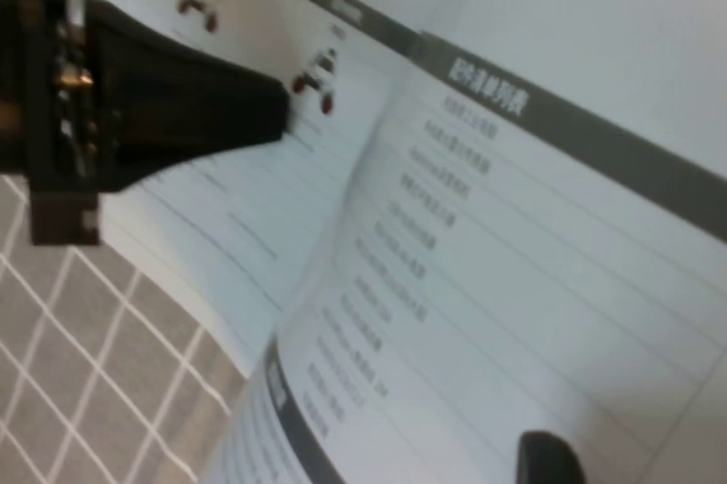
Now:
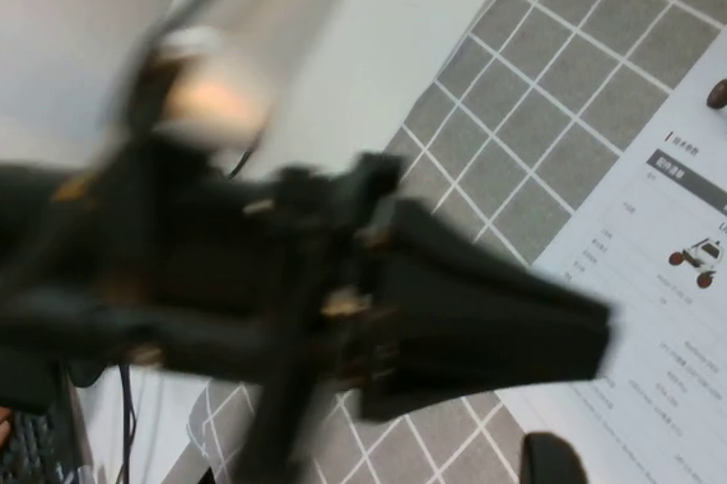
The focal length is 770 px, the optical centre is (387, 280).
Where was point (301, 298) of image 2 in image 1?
moved
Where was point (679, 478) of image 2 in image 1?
[221, 230]
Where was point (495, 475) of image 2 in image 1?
[88, 291]
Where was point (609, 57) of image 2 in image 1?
out of view
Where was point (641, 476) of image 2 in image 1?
[193, 241]
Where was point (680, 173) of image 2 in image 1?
out of view
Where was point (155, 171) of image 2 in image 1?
moved
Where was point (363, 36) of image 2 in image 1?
out of view
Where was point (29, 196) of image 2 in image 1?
moved
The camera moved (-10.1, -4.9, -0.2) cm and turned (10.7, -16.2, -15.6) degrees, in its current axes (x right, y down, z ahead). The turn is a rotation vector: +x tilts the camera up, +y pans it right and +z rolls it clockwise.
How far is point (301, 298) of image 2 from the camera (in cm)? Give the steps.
Match in image 1: it moved, so can't triangulate
Depth ≈ 19.0 cm
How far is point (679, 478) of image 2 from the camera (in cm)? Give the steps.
Match in image 1: (221, 230)
Lens distortion: small
Without the rotation = (221, 230) rotated by (-10.7, 16.2, 15.6) degrees = (439, 360)
Disparity in x = 439 − 679 = -240 px
Pixels from centre = 439 − 387 = 52 px
Depth = (focal length × move right − pixels from centre × move ahead) ÷ disparity = (770 × (-10.1) − 52 × (-0.2)) ÷ (-240) = (-7777 − (-10.4)) ÷ (-240) = -7766.6 ÷ (-240) = 32.4 cm
